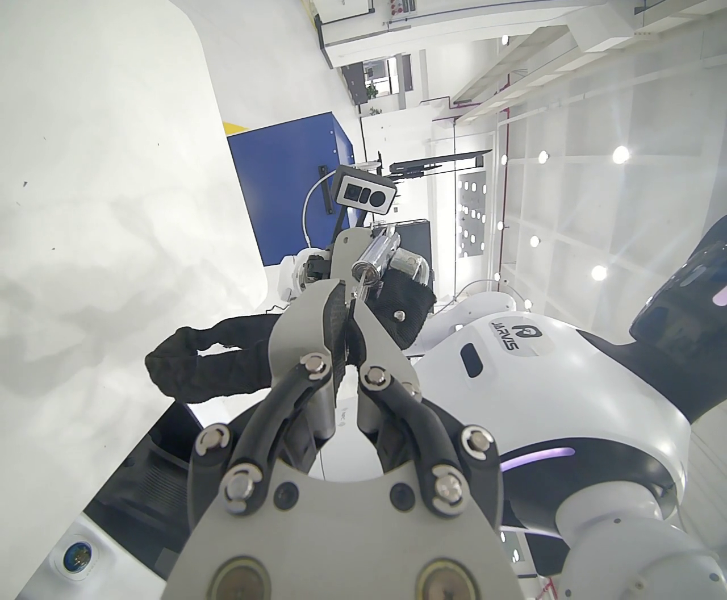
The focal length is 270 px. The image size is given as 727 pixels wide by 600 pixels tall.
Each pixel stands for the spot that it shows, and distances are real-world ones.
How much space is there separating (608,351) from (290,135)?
0.858m

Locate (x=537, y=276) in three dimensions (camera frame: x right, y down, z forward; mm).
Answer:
(4085, -610, 5696)

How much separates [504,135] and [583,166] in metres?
2.472

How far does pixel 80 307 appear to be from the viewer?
0.870ft

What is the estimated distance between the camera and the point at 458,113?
637.7cm

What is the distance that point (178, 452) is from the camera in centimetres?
72.6

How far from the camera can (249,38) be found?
2.118 metres

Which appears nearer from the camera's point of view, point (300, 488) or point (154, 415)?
point (300, 488)

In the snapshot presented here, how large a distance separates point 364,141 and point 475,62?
2.906 meters

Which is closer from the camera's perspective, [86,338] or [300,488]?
[300,488]

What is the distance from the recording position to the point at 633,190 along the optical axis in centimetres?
355.2

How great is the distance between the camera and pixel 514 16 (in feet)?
12.120

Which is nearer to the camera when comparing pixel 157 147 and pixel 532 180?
pixel 157 147

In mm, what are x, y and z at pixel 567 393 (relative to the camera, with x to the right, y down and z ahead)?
(230, 93, 273)

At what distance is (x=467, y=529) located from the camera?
53 millimetres

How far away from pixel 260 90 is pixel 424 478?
9.770ft

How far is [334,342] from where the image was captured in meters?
0.116
